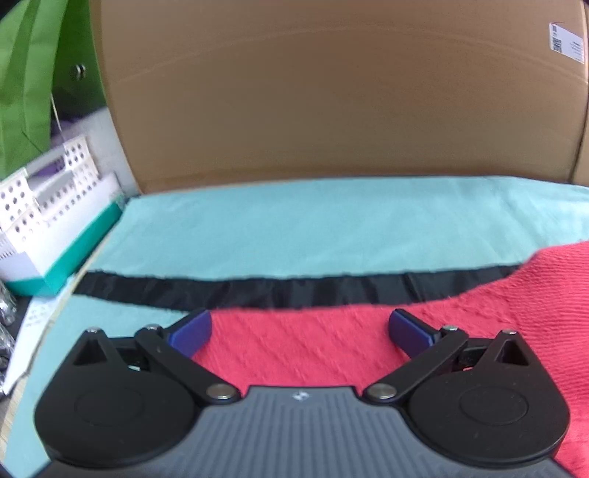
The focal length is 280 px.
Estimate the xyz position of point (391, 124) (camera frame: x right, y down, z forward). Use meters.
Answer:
(0.097, -0.135, 0.271)

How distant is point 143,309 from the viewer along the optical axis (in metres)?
0.179

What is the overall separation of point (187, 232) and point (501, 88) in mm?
388

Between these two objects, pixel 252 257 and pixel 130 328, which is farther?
pixel 252 257

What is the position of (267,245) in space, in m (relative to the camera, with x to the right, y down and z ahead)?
(-0.029, 0.000, 0.226)

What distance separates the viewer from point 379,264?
0.197 meters

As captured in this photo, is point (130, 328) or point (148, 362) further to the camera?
point (130, 328)

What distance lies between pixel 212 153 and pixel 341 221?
181 mm

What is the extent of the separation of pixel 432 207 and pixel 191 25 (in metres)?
0.321

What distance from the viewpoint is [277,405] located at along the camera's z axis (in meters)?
0.053

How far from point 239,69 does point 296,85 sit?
0.209 feet

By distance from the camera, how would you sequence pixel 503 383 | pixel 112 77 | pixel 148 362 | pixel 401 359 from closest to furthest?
pixel 503 383 < pixel 148 362 < pixel 401 359 < pixel 112 77

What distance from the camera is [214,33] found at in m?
0.212

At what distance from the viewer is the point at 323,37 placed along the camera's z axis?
8.43 inches

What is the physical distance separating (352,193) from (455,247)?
0.399 ft

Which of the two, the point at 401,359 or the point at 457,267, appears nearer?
the point at 401,359

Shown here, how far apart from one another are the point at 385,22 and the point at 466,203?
0.680 ft

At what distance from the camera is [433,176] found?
304 millimetres

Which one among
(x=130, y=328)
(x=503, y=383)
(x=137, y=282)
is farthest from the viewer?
(x=137, y=282)

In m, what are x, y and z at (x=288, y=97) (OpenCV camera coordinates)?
(-0.015, -0.157, 0.260)

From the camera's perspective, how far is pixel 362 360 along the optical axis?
5.38 inches

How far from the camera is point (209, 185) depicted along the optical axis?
334 millimetres

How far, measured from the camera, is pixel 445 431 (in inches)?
1.60
